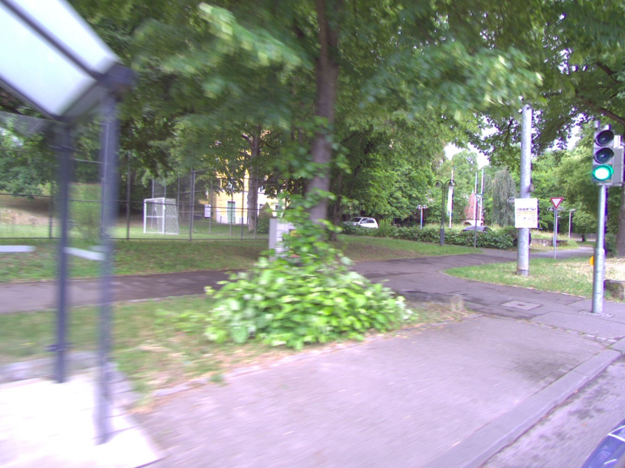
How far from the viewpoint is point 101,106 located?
294 cm

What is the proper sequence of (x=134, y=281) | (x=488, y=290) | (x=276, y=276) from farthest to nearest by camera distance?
(x=488, y=290) → (x=134, y=281) → (x=276, y=276)

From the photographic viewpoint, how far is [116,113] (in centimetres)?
256

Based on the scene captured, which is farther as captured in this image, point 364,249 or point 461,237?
point 461,237

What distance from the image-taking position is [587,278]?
11.9 metres

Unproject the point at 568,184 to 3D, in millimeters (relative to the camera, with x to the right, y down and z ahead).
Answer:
(16898, -3171, 27626)

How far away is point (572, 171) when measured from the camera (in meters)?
27.9

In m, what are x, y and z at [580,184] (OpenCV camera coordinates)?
(16.18, -2.87, 25.32)

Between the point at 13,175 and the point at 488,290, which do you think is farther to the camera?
the point at 13,175

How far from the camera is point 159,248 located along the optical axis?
11.9 meters

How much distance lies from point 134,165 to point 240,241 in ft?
18.1

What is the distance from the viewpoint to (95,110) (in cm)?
313

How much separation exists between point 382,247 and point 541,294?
9.82 m

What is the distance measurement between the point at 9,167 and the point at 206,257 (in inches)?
1178

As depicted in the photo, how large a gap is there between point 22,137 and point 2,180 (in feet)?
82.9

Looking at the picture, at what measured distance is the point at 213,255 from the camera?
40.8 feet

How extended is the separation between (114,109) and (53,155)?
978cm

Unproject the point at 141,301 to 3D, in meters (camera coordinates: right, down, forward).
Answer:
(-2.85, 1.07, 6.63)

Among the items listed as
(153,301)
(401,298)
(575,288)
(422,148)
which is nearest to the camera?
(153,301)

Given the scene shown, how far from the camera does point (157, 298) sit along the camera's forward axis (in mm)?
6937

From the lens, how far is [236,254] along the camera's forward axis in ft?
43.5

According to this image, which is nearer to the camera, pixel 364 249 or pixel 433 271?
pixel 433 271

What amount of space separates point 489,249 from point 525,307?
17.5m
